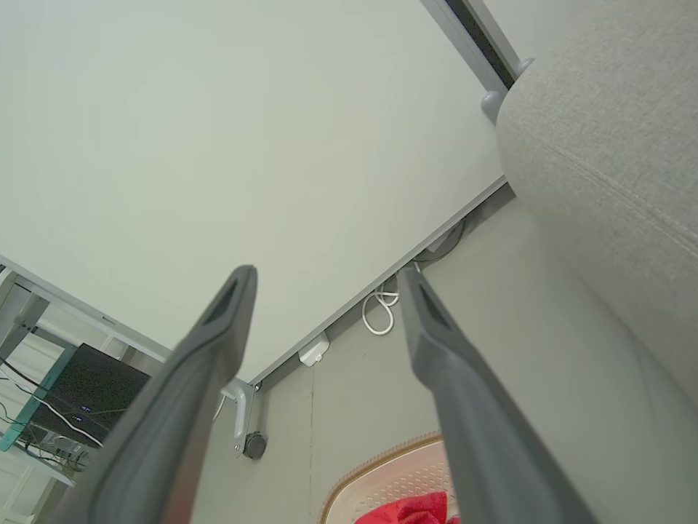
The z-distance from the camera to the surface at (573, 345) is 53.3 cm.
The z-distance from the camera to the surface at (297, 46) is 58.0 cm.
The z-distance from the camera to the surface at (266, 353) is 96.0 cm.
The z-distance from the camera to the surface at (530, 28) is 60.6 cm.
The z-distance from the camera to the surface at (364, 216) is 76.7 cm.
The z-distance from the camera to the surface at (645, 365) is 45.4 cm.
